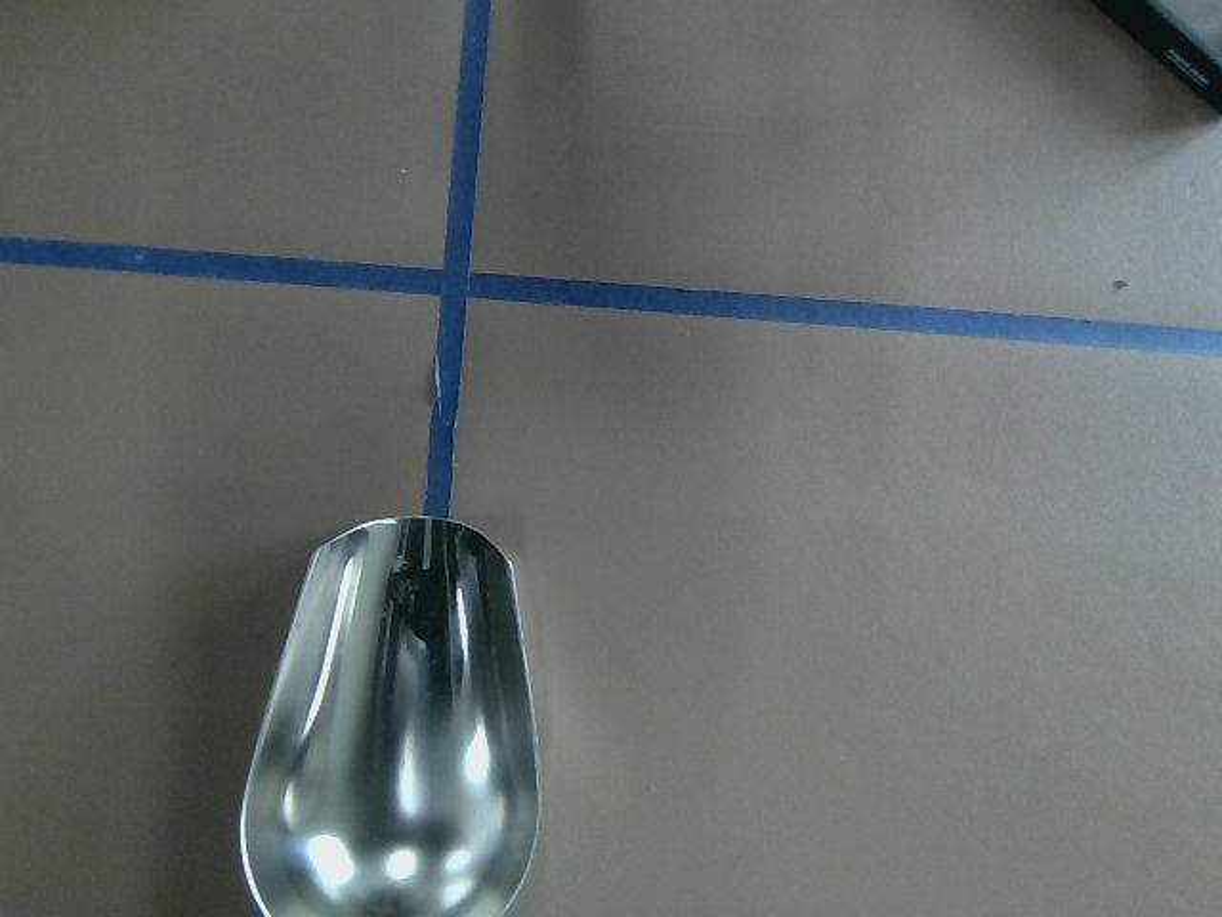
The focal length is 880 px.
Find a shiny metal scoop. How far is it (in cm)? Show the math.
Position in the image: (392, 801)
Edges: (266, 717), (531, 717)
Span in the image = 531 − 266 = 265 px
True span ≈ 9.1 cm
Distance from the camera = focal length × true span ÷ span in the image = 880 × 9.1 ÷ 265 = 30.2 cm
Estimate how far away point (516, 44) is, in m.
0.34
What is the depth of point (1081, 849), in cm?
34.1
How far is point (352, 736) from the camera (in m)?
0.30
